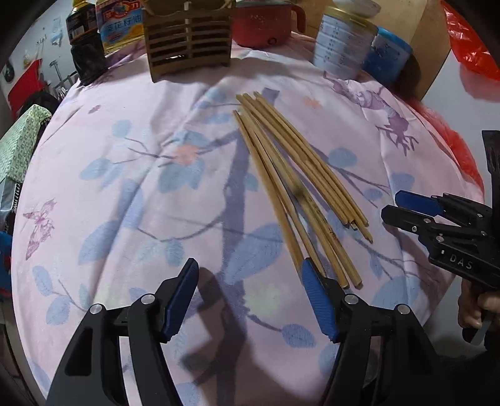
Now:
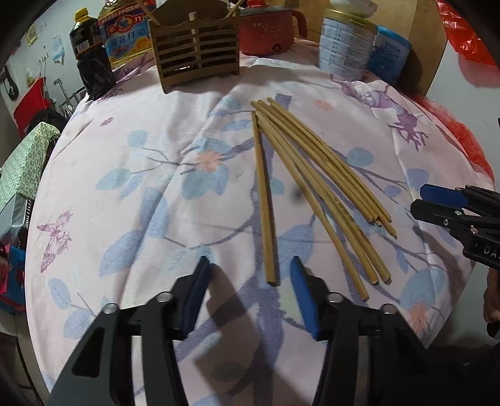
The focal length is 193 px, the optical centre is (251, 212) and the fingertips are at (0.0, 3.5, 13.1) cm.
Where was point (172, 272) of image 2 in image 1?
[142, 262]
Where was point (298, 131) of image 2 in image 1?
[280, 128]
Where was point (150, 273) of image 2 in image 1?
[123, 263]
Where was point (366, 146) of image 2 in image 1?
[351, 147]
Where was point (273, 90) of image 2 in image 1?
[261, 84]
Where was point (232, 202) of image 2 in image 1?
[205, 197]
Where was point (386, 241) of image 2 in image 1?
[361, 245]
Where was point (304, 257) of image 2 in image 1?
[273, 256]
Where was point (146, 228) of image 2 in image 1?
[122, 219]
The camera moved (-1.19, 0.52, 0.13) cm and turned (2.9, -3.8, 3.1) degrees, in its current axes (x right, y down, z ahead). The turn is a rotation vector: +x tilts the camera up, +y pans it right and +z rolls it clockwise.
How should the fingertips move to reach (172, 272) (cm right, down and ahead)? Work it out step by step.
Same point in image 1: (142, 262)
Lens distortion: too large to triangulate
Estimated depth ≈ 12.2 cm
Right of the camera ≈ -5.5 cm
Down from the camera ≈ 4.2 cm
Offset = (right, down, depth) - fingertips = (-5.5, 4.2, 12.2) - (0.0, 3.5, 13.1) = (-5.5, 0.7, -0.9) cm
Between the fingers? no
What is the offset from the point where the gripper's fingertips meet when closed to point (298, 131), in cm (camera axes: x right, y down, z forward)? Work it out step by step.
Same point in image 1: (280, 128)
Lens distortion: too large to triangulate
Estimated depth ≈ 19.6 cm
Right of the camera ≈ 5.3 cm
Down from the camera ≈ -9.0 cm
Offset = (right, down, depth) - fingertips = (5.3, -9.0, 19.6) - (0.0, 3.5, 13.1) = (5.3, -12.5, 6.5) cm
Between the fingers? no
